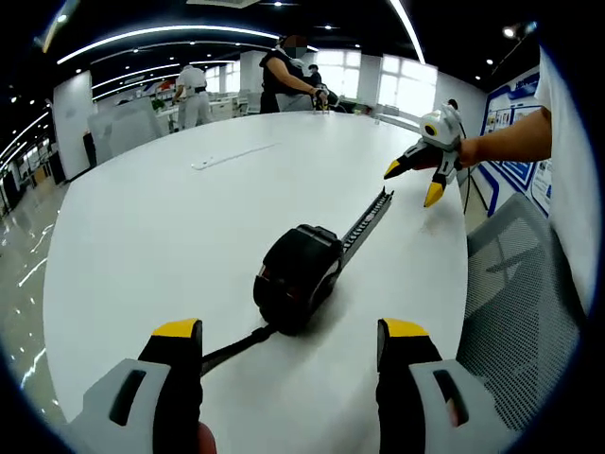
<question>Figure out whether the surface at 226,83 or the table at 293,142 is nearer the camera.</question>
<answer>The table at 293,142</answer>
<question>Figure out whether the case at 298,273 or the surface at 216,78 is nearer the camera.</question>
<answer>The case at 298,273</answer>
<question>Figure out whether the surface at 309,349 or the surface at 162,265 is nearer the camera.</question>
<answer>The surface at 309,349</answer>
